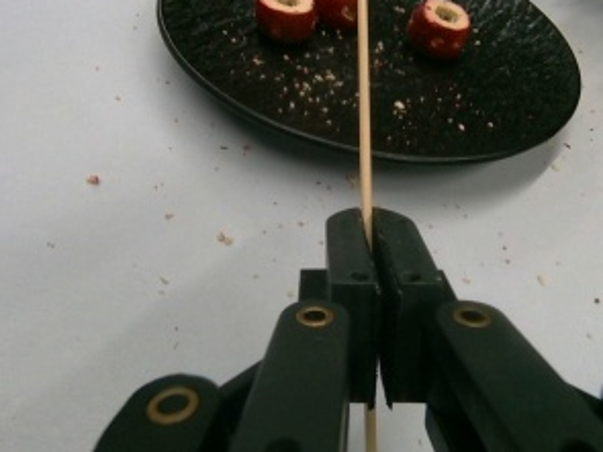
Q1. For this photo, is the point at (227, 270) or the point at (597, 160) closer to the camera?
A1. The point at (227, 270).

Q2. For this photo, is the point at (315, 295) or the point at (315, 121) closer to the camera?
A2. The point at (315, 295).

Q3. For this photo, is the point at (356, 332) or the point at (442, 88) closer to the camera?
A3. The point at (356, 332).

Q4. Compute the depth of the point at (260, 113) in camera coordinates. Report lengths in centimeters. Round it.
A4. 16 cm.

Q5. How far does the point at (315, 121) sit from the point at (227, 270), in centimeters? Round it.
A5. 7 cm.

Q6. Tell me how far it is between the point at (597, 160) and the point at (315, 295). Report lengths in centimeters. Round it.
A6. 19 cm.

